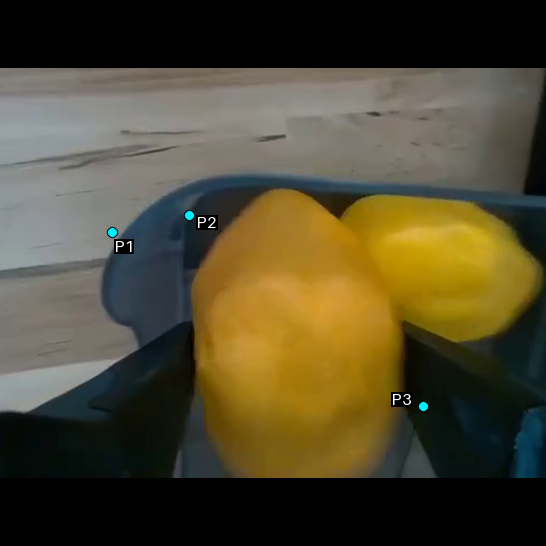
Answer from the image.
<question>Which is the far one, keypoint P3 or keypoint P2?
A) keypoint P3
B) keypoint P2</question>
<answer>B</answer>
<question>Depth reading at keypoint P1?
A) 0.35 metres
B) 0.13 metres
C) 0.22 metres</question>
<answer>B</answer>
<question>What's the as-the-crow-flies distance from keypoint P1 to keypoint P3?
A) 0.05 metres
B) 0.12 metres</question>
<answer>B</answer>
